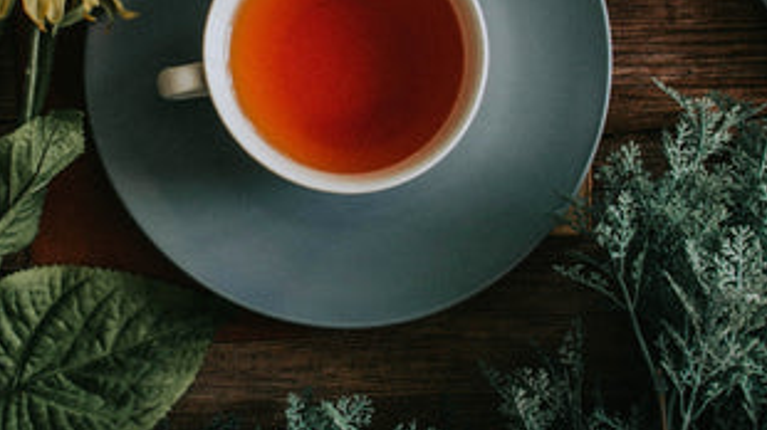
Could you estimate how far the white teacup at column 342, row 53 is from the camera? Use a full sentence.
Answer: The white teacup at column 342, row 53 appears at a camera distance of 59.1 centimeters.
